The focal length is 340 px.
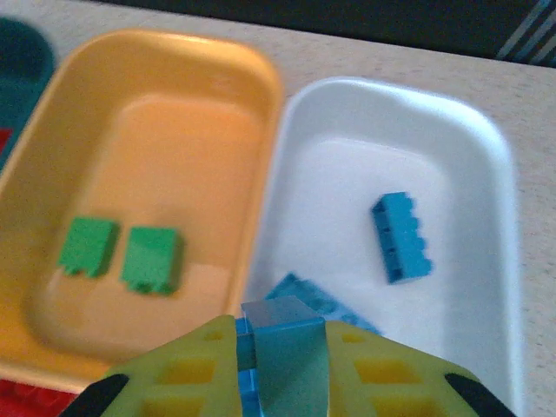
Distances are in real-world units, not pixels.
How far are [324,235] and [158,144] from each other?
0.161m

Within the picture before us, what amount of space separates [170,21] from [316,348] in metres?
0.371

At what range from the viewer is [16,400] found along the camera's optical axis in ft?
0.676

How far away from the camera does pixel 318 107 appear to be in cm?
26.2

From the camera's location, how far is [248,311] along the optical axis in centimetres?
9.9

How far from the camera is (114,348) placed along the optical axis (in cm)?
23.0

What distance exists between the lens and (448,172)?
0.921 feet

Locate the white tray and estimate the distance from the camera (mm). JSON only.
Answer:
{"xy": [469, 174], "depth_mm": 262}

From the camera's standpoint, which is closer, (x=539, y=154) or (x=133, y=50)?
(x=133, y=50)

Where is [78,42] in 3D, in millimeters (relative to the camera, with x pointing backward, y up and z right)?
(-334, 169, -199)

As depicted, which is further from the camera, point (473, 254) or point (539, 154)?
point (539, 154)

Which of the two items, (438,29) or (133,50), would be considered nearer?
(133,50)

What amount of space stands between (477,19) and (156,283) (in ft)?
1.204

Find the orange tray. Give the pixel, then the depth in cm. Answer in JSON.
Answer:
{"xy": [174, 104], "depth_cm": 30.3}

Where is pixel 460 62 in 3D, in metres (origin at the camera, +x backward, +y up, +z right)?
(-0.347, 0.155, 0.187)

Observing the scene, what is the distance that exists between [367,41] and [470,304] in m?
0.271

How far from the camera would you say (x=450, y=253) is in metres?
0.263

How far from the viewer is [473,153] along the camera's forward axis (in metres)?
0.257

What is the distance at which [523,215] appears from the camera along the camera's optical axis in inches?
11.39

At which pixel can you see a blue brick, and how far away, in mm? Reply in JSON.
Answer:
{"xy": [285, 352], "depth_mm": 82}
